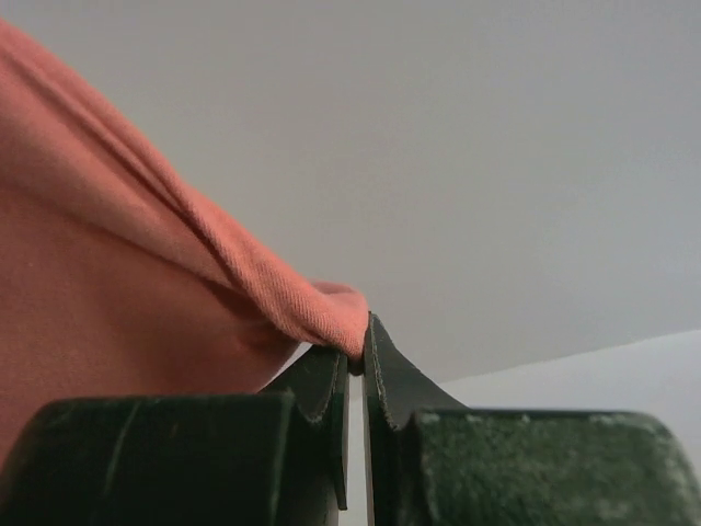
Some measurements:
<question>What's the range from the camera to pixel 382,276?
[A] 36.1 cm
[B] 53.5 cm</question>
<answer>B</answer>
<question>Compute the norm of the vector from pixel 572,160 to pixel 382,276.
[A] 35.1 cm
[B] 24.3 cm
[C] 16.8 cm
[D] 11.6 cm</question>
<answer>B</answer>
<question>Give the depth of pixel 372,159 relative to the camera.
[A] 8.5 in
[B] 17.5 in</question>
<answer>B</answer>
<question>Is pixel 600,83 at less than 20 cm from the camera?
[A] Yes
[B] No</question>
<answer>B</answer>
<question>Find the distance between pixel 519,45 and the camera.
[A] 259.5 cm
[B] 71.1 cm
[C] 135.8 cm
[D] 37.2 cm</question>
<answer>D</answer>
